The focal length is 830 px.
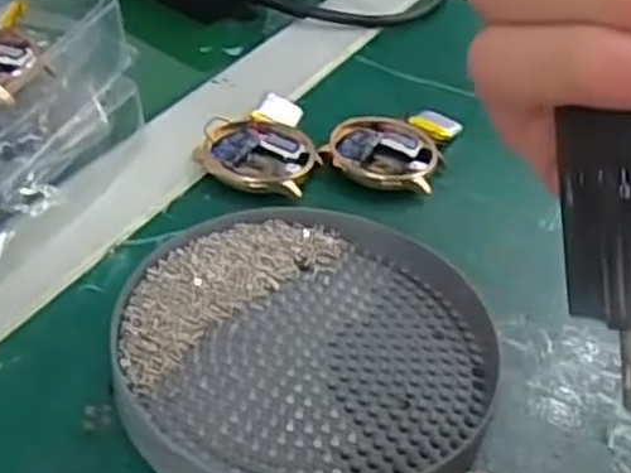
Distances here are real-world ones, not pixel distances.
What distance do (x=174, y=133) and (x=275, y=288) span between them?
10.8 centimetres

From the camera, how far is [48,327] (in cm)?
26.3

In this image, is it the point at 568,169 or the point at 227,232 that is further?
the point at 227,232

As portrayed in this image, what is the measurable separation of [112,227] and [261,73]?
5.26 inches

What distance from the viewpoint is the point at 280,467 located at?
0.22 meters

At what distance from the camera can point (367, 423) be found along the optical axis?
238mm

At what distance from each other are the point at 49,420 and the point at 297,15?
0.28 m

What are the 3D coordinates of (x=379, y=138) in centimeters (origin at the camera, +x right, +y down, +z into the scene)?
(2.7, -4.2, 35.5)

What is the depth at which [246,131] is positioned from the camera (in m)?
0.35

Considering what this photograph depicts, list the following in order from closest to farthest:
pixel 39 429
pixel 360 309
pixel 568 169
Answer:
pixel 568 169
pixel 39 429
pixel 360 309

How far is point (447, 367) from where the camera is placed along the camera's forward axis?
256 mm

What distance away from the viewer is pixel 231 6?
18.23 inches

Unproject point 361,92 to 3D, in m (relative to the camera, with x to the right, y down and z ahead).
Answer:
(0.022, -0.069, 0.403)

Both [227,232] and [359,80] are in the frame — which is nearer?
[227,232]

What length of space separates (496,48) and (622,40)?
0.03 m

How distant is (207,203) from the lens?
32.0 centimetres

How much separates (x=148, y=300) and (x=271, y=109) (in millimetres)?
137

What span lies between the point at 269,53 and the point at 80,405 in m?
0.23

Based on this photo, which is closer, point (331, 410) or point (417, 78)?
point (331, 410)

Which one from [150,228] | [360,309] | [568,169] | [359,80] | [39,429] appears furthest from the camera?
[359,80]

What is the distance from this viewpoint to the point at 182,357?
0.808ft

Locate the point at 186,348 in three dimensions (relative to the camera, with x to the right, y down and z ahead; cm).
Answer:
(-3.9, 3.4, 24.9)

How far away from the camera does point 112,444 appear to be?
0.23 metres
